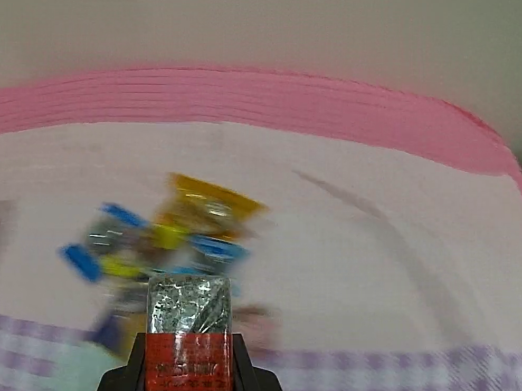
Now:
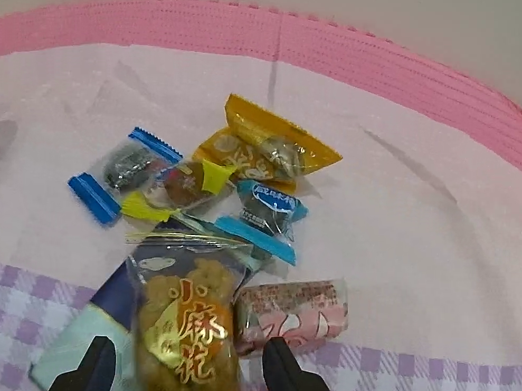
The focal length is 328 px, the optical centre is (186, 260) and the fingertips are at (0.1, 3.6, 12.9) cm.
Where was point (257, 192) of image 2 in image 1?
[203, 245]
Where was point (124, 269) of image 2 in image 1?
[109, 314]
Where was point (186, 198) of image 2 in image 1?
[150, 256]
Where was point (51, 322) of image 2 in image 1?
[60, 359]
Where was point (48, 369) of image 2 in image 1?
out of view
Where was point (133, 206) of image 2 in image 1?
[111, 266]
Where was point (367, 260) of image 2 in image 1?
[301, 283]
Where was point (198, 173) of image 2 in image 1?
[155, 236]
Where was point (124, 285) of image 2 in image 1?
[110, 326]
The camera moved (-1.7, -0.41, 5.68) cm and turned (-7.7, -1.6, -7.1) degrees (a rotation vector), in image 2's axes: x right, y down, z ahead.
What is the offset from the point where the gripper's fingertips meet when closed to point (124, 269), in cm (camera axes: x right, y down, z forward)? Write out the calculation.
In image 1: (109, 314)
Lens distortion: too large to triangulate
Depth ≈ 15.5 cm
Right of the camera = (x - centre x) * depth / focal length = (124 - 186) * 15.5 / 328 = -2.9 cm
Down from the camera = (y - centre y) * depth / focal length = (269 - 260) * 15.5 / 328 = 0.4 cm
Offset = (right, down, depth) - fingertips = (-2.9, 0.4, 15.5) - (0.1, 3.6, 12.9) = (-3.0, -3.2, 2.6) cm
Would the fingertips close on that exact spot? no
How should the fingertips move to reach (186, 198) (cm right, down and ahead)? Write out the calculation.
In image 1: (150, 256)
Lens distortion: small
Corrected for the turn = (150, 256) rotated by (7.7, 1.6, 7.1) degrees = (162, 208)
Parallax in x = 162 - 186 = -24 px
Pixels from centre = 162 - 186 = -24 px
Depth = (focal length * move right - pixels from centre * move ahead) / parallax = (328 * (-1.7) - (-24) * 5.68) / (-24) = (-557.6 - (-136.32)) / (-24) = -421.28 / (-24) = 17.6 cm
Right of the camera = (x - centre x) * depth / focal length = (186 - 186) * 17.6 / 328 = 0.0 cm
Down from the camera = (y - centre y) * depth / focal length = (198 - 260) * 17.6 / 328 = -3.3 cm
Offset = (right, down, depth) - fingertips = (0.0, -3.3, 17.6) - (0.1, 3.6, 12.9) = (-0.1, -6.9, 4.7) cm
Would the fingertips close on that exact spot? no
